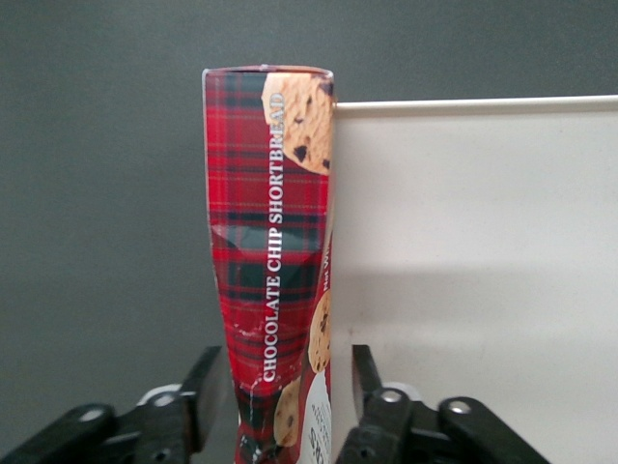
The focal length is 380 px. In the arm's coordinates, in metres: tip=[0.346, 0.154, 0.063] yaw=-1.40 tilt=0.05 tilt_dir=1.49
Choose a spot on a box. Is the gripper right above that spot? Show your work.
Box: pixel (270, 242)
Going straight down, the gripper lands at: (283, 357)
Gap right in the image: about 0.001 m
Gap up in the image: about 0.057 m
Image right, in the arm's axes = (cos(yaw), sin(yaw)) = (cos(-1.40), sin(-1.40)) = (0.170, -0.985)
Image up, in the arm's axes = (-sin(yaw), cos(yaw)) = (0.985, 0.170)
Move = gap right * image right + gap up * image up = 0.001 * (0.170, -0.985) + 0.057 * (0.985, 0.170) = (0.056, 0.009) m
Goal = tip + move = (0.346, 0.154) + (0.056, 0.009) = (0.402, 0.163) m
Length of the move = sqrt(0.056^2 + 0.009^2) = 0.057 m
Lined up (within 0.02 m)? 0.057 >= 0.02, so no
